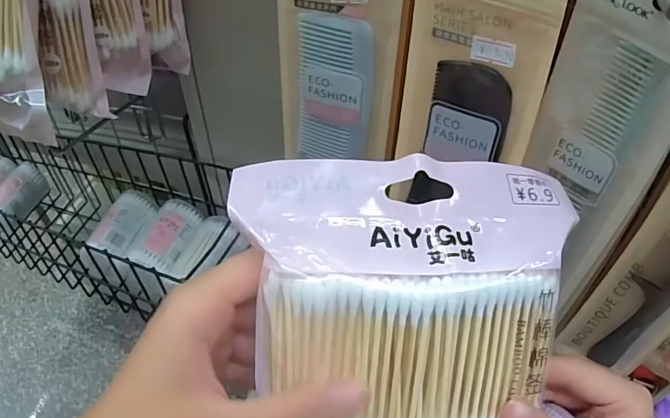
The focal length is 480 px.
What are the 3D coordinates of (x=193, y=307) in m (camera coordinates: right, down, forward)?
(-0.052, 0.035, 0.168)

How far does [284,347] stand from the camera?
0.569 feet

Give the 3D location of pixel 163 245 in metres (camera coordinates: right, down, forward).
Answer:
(-0.159, 0.030, 0.422)

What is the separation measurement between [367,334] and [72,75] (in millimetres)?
214

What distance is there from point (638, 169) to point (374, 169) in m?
0.145

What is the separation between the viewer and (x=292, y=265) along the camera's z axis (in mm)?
169

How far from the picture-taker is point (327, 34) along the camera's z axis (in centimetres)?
25.0

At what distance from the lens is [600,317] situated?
0.960 ft

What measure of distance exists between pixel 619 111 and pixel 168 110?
0.334m

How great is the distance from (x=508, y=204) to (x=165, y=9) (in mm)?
238

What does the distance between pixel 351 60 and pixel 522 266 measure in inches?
5.70

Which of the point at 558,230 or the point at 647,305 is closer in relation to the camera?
the point at 558,230

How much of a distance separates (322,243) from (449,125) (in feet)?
0.366

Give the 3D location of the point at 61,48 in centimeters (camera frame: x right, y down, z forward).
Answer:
(-14.8, -9.6, 22.2)

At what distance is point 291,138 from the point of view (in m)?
0.312

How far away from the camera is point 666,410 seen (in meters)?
0.451

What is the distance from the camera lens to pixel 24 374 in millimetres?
661

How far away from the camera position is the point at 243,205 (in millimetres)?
180

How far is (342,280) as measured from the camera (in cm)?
16.8
